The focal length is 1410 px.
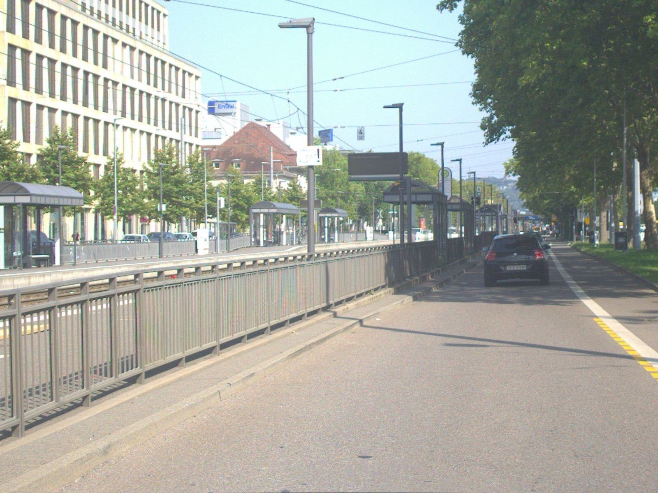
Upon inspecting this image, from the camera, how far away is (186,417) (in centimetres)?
1064

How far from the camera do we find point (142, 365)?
11.7 m

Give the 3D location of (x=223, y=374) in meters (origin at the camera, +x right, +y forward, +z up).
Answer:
(-1.02, 13.65, -1.23)

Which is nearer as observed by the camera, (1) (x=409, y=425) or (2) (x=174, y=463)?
(2) (x=174, y=463)

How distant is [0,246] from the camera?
4777 cm

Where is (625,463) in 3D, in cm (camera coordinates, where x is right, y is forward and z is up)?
(200, 950, -146)

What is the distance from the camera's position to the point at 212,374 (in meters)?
13.5

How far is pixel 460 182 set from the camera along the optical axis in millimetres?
56999

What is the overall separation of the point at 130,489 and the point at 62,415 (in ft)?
5.00

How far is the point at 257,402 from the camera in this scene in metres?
12.4

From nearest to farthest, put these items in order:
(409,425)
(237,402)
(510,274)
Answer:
(409,425)
(237,402)
(510,274)

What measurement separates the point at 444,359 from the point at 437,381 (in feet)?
8.35

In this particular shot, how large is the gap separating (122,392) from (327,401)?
2.04 metres

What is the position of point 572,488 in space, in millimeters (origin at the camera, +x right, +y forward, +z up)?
(1476, 8536, -1460)

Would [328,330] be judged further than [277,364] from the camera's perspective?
Yes

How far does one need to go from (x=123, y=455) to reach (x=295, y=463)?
111 centimetres

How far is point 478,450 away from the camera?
32.9 feet

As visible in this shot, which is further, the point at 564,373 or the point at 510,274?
the point at 510,274

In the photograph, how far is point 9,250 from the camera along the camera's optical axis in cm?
4852

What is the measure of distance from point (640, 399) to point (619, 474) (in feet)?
13.7

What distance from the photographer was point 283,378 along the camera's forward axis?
1422 centimetres

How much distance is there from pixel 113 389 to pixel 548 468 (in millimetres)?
3542

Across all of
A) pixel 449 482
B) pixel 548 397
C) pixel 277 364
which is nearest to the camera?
pixel 449 482
